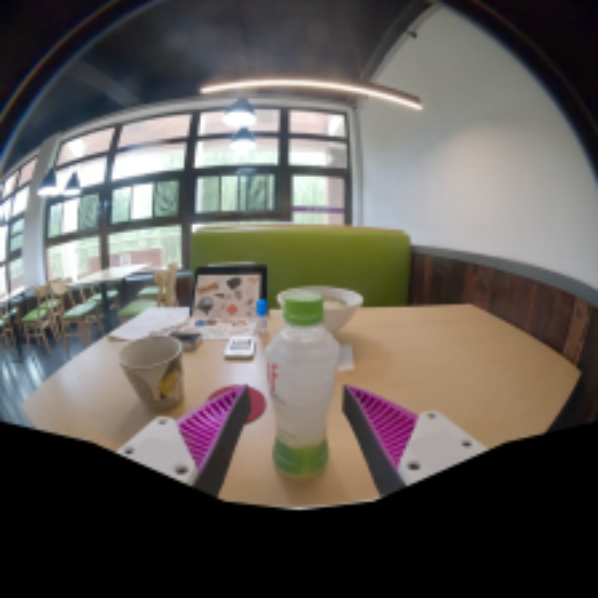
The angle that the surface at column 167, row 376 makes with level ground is 78 deg.
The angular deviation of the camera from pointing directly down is 75 deg.
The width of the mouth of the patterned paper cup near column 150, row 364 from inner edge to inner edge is 101 mm.
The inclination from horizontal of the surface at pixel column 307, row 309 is 73 deg.
